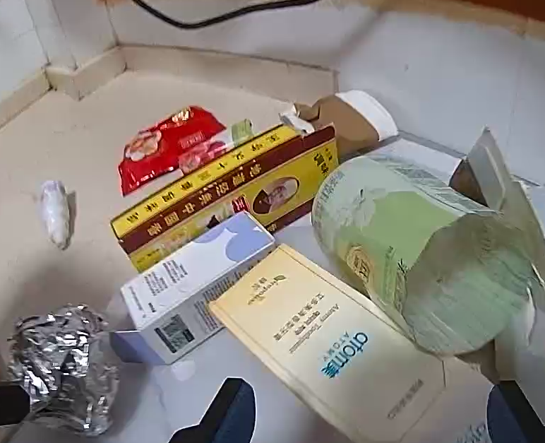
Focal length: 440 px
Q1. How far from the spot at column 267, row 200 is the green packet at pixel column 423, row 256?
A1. Roughly 0.138 m.

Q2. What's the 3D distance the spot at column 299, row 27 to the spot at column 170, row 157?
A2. Roughly 0.150 m in a straight line.

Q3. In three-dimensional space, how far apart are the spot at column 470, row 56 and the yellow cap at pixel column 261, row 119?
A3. I can't spot any yellow cap.

